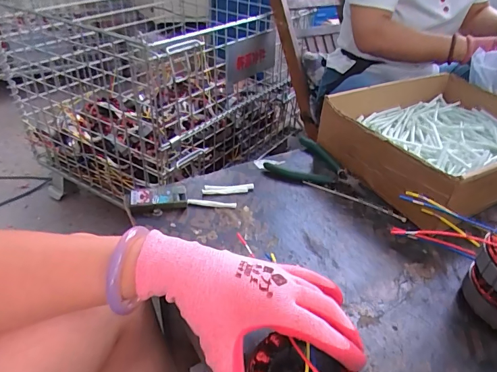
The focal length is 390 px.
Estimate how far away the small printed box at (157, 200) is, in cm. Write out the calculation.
Edge pixels: (128, 202), (186, 196)
True span: about 7.3 cm
Span in the image = sqrt((186 - 128)^2 + (202 - 196)^2) = 58 px
Depth = focal length * true span / span in the image = 390 * 7.3 / 58 = 49.1 cm
